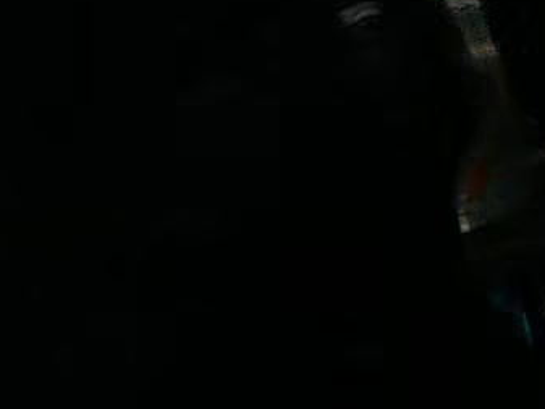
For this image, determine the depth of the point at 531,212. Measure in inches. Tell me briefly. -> That's 6 in.
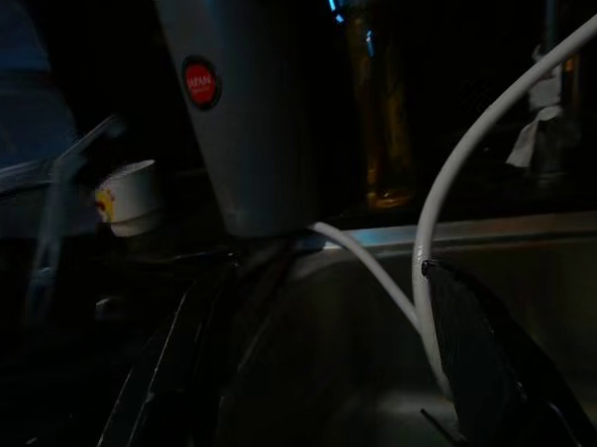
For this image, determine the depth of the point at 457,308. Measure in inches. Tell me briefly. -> That's 4 in.
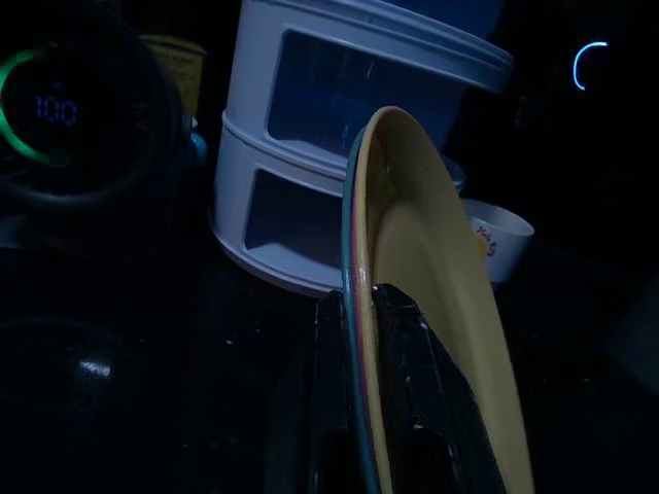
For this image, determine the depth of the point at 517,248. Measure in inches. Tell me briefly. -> That's 17 in.
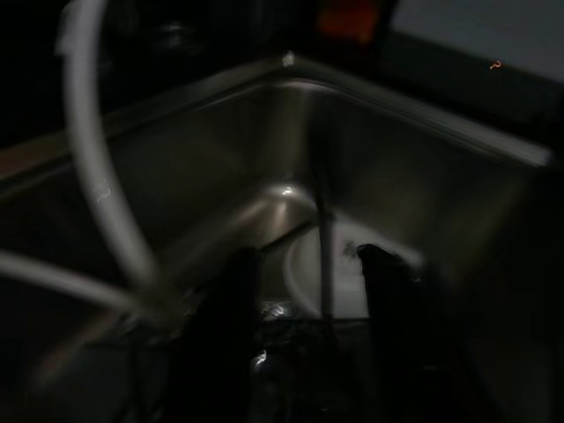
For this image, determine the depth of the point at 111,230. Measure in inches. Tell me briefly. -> That's 7 in.
